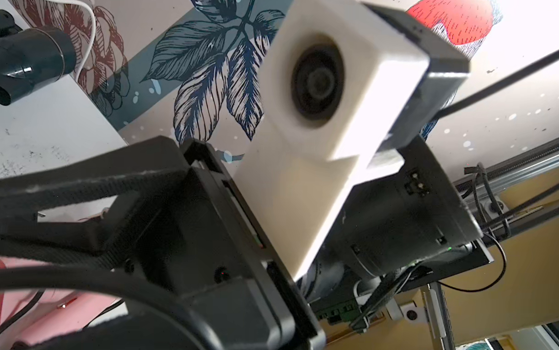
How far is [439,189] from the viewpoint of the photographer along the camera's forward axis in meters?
0.156

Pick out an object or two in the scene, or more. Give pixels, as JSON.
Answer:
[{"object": "black cord", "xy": [93, 284]}]

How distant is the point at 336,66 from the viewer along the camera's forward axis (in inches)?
3.08

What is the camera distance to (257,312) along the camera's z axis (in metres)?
0.091

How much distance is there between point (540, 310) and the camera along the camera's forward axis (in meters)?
1.163

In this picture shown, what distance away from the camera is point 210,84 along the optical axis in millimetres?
580

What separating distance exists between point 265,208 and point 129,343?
0.066 meters

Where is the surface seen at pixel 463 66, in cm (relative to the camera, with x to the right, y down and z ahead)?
(4.4, -2.4, 8.8)

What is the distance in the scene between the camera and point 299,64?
0.282 feet

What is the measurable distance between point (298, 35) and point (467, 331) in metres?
1.445

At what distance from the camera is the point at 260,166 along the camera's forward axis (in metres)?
0.119

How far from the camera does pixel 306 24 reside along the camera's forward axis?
82 mm

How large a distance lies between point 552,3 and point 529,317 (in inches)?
40.05

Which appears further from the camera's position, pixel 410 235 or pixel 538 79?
pixel 538 79

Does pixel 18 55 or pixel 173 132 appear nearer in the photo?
pixel 18 55

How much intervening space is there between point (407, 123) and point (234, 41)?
0.509 metres

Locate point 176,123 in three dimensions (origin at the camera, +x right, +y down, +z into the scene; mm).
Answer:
(-214, -98, 616)

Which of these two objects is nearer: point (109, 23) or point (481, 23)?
point (109, 23)
